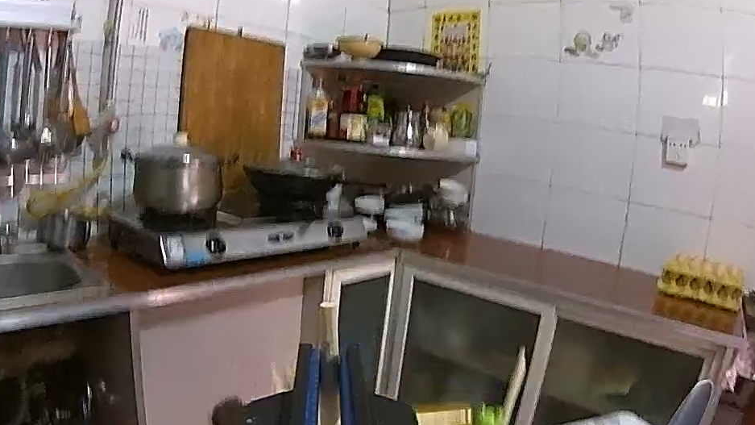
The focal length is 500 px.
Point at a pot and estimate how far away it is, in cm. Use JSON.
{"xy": [177, 180], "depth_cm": 122.4}
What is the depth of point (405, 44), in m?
2.206
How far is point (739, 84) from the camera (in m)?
1.223
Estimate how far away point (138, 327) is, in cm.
103.1
